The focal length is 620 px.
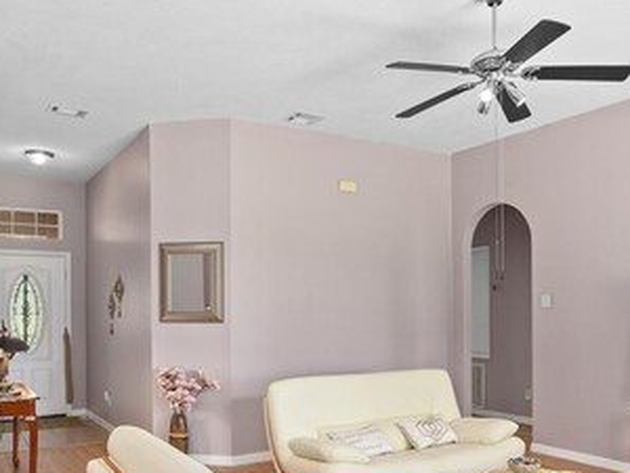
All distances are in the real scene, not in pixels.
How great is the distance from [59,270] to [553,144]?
5.68 m

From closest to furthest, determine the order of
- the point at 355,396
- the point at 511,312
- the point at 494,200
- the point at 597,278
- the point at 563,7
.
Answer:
the point at 563,7 < the point at 355,396 < the point at 597,278 < the point at 494,200 < the point at 511,312

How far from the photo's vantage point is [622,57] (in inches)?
165

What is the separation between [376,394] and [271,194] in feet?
6.75

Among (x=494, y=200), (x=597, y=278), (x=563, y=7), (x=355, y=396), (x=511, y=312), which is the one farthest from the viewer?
(x=511, y=312)

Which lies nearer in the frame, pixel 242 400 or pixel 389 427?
pixel 389 427

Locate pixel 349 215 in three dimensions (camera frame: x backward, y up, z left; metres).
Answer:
(-5.95, 0.17, -0.32)

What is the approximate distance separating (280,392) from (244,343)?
4.30 feet

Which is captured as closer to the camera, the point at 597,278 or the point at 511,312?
the point at 597,278

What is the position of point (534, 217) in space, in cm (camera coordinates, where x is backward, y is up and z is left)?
(-565, 14, -196)

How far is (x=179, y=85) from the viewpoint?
460cm

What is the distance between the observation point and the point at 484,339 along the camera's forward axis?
7.51 metres

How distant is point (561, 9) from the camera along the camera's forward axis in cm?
352

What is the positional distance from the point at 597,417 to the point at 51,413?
237 inches

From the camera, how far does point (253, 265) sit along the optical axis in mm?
5367

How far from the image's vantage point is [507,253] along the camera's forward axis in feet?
24.1

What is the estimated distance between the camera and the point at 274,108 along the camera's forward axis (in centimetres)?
514

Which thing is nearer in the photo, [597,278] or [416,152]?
[597,278]

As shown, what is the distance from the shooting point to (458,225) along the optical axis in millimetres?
6447

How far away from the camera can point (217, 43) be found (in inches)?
154

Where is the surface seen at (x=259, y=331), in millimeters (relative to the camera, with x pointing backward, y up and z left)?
(-5349, -840, 488)

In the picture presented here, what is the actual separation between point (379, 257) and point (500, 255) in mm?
1657

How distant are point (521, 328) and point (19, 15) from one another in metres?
5.77
